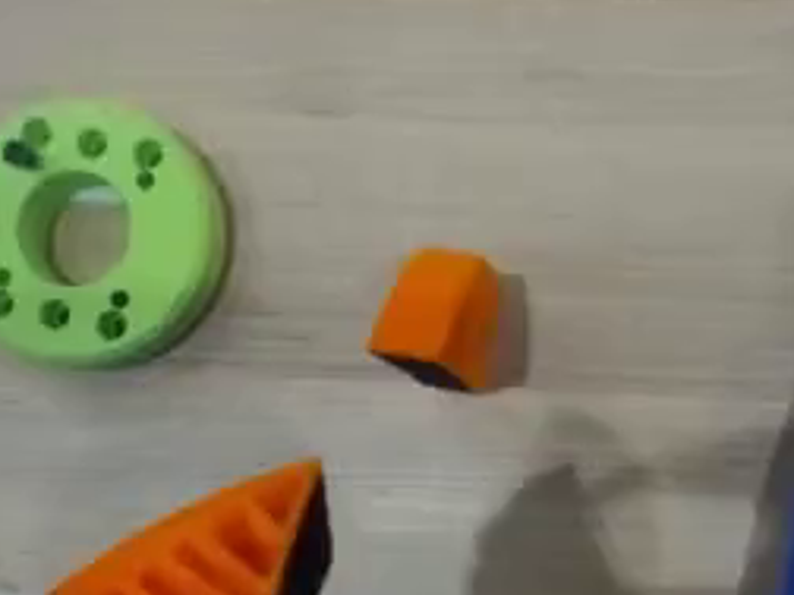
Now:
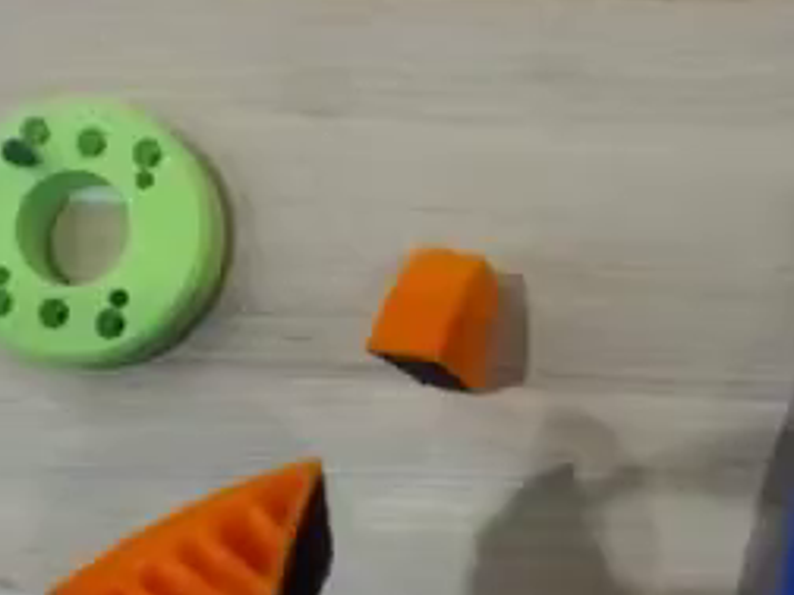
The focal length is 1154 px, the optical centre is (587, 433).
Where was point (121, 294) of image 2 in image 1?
[122, 295]
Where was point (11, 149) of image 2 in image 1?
[11, 150]
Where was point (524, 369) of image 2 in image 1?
[525, 370]
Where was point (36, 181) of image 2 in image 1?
[37, 181]
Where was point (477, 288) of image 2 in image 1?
[477, 288]
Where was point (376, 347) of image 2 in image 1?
[377, 348]
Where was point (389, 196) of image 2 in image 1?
[389, 196]
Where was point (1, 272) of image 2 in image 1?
[2, 273]
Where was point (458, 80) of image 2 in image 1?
[458, 80]
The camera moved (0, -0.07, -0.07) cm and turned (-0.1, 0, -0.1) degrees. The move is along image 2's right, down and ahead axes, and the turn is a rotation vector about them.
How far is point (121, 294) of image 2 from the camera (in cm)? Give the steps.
Same point in image 1: (122, 295)
Lens distortion: small
Corrected for the turn = (122, 295) rotated by (0.1, 0, 0.1) degrees = (122, 292)
Shift in y = 292 - 294 = -2 px, too small to triangulate
Depth by eye ≈ 37.6 cm
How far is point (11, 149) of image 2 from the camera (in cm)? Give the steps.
Same point in image 1: (11, 150)
Lens distortion: small
Corrected for the turn = (11, 150) rotated by (0.1, 0, 0.1) degrees = (11, 147)
Shift in y = 147 - 149 = -2 px, too small to triangulate
Depth by eye ≈ 37.6 cm
